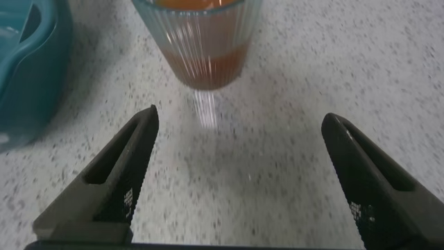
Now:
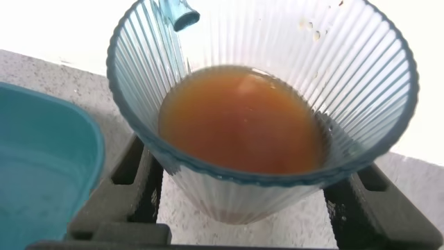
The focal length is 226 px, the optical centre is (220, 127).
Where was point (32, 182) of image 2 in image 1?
[19, 32]
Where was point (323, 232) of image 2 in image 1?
[352, 35]
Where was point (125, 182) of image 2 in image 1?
on the gripper
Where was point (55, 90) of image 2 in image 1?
out of view
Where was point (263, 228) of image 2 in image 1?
[275, 40]
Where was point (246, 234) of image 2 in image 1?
[255, 48]
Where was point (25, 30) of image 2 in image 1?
out of view
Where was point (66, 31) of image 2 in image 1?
out of view
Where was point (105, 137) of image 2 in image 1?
out of view
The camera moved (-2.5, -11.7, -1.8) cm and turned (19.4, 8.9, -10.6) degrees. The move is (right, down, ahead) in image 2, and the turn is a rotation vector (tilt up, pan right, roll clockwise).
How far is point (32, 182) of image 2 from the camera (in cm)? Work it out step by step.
In image 1: (19, 32)
Lens distortion: small
With the camera's turn undone = (19, 32) rotated by (-19.4, -8.9, 10.6) degrees = (-9, 67)
Shift in y = 67 - 182 = -115 px
Pixels from centre = 67 - 127 = -60 px
Depth = (focal length × move down - pixels from centre × move ahead) / shift = (226 × (-11.7) - (-60) × (-1.8)) / (-115) = (-2644.2 - 108) / (-115) = -2752.2 / (-115) = 23.9 cm
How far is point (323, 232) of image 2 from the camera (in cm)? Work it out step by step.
In image 1: (352, 35)
Lens distortion: small
With the camera's turn undone = (352, 35) rotated by (-19.4, -8.9, 10.6) degrees = (309, 138)
Shift in y = 138 - 232 = -94 px
Pixels from centre = 138 - 127 = 11 px
Depth = (focal length × move down - pixels from centre × move ahead) / shift = (226 × (-11.7) - 11 × (-1.8)) / (-94) = (-2644.2 - (-19.8)) / (-94) = -2624.4 / (-94) = 27.9 cm
